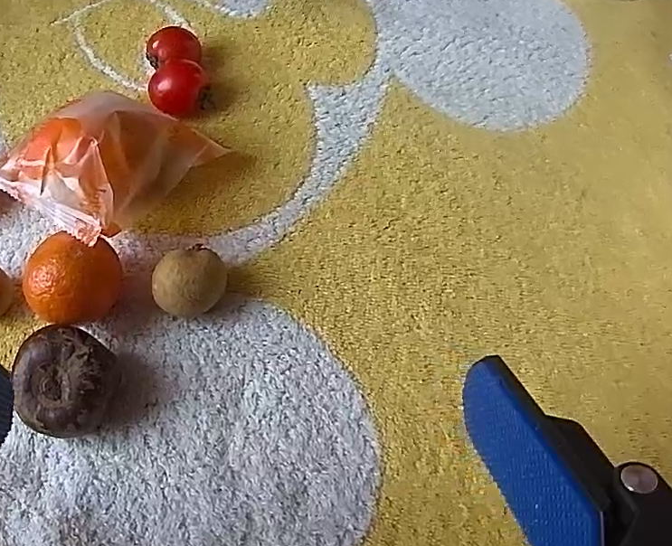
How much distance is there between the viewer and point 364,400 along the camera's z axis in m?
0.202

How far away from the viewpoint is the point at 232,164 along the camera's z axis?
0.817ft

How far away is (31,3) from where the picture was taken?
30.1cm

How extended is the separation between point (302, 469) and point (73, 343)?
0.301ft

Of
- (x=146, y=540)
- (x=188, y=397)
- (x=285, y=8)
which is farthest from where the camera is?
(x=285, y=8)

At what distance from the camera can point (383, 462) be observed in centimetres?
19.1

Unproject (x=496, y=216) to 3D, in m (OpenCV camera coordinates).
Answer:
(0.072, -0.024, 0.241)

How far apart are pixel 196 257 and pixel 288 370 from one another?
5.4 centimetres

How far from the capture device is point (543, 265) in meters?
0.231

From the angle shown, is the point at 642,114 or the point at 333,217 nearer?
the point at 333,217

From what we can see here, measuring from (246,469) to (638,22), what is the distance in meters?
0.369

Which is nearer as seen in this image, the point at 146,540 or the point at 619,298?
the point at 146,540

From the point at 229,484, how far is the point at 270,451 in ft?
0.062

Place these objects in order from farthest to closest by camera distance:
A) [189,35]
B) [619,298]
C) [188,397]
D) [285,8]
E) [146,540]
[285,8] → [189,35] → [619,298] → [188,397] → [146,540]

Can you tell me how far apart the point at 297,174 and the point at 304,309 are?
0.066 m

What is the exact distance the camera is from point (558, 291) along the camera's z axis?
0.225 m

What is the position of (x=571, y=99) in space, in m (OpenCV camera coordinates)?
(0.134, -0.090, 0.279)

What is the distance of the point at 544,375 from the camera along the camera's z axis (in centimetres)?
20.8

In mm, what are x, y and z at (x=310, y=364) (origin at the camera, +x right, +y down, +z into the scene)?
(-9, 34, 207)

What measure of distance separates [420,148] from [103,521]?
0.209 m

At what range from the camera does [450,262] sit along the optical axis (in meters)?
0.230

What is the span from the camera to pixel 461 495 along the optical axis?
18.6cm
